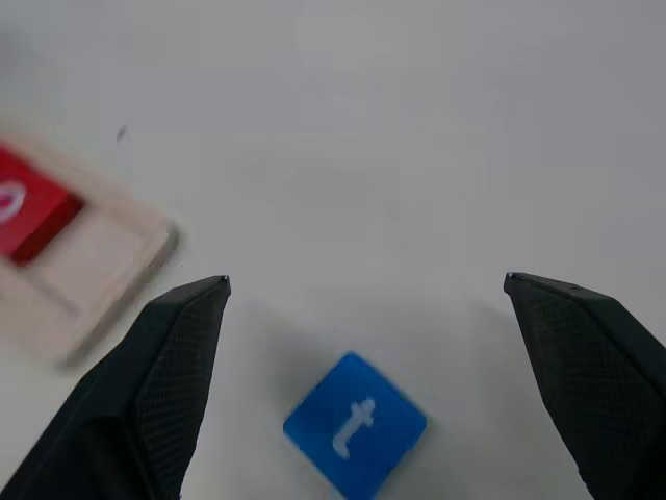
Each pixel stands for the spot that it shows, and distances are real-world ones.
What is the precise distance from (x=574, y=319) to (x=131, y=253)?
13.5cm

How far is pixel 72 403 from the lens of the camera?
0.058 m

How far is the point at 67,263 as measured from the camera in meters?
0.144

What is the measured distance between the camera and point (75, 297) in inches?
5.46

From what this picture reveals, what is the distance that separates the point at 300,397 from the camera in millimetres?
115

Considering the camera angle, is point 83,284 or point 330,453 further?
point 83,284

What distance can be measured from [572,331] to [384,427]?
54 mm

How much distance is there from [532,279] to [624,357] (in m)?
0.031

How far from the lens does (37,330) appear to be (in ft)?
0.433

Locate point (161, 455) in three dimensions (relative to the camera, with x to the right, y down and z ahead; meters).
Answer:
(-0.026, 0.032, 0.064)

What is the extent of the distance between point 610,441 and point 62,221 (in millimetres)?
171

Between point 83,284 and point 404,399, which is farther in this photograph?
point 83,284

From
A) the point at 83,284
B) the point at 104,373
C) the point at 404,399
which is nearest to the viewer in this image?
the point at 104,373

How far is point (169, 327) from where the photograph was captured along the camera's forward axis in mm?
69

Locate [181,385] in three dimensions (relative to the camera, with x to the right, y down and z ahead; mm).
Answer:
(-25, 24, 71)

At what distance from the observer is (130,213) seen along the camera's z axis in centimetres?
15.0

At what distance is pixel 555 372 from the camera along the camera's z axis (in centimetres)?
8.1

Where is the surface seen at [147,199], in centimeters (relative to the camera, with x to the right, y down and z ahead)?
(-6.7, -1.9, 15.2)

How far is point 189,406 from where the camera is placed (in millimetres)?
75

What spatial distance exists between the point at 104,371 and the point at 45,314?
95 mm

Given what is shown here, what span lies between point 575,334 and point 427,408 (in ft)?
0.169

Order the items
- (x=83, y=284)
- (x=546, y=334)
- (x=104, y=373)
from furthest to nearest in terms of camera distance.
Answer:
(x=83, y=284) → (x=546, y=334) → (x=104, y=373)

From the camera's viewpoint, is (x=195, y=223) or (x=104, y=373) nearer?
(x=104, y=373)
